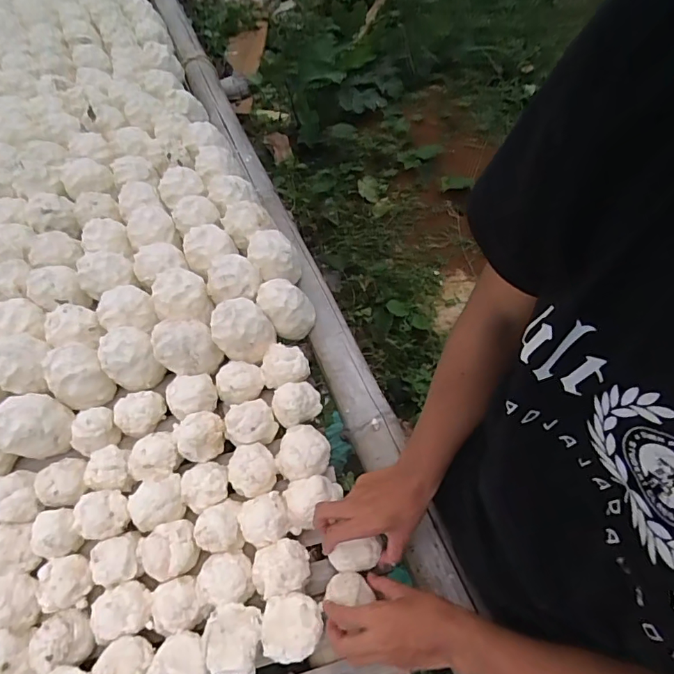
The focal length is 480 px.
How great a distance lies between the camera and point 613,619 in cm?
32.5

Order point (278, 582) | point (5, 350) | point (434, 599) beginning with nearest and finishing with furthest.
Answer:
point (434, 599) < point (278, 582) < point (5, 350)

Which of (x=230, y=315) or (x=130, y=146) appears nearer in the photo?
(x=230, y=315)

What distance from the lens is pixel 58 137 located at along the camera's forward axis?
37.85 inches

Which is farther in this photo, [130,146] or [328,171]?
[328,171]

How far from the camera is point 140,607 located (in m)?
0.592

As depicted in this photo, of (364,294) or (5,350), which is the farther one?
(364,294)

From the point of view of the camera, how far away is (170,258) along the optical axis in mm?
798

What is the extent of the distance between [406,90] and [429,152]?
1.064 feet

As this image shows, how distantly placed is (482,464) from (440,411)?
9.6 cm

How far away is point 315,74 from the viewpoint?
1.802 m

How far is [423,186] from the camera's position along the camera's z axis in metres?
1.633

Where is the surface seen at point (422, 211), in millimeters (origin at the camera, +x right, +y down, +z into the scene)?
(290, -427, 1616)

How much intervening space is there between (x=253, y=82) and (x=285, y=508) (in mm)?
1959

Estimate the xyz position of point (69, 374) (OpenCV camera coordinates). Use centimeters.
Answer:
(-38.4, 5.3, 68.3)

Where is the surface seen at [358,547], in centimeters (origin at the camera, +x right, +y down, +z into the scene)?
(2.7, 26.4, 59.6)

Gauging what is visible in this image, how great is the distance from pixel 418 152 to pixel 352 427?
125.2cm

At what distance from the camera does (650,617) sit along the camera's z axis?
262 millimetres

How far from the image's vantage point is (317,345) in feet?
2.630

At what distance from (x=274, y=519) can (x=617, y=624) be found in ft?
1.332

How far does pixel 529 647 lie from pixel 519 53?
2054mm

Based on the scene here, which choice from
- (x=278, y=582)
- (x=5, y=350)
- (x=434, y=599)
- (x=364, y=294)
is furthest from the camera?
(x=364, y=294)

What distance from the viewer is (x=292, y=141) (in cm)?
184.7
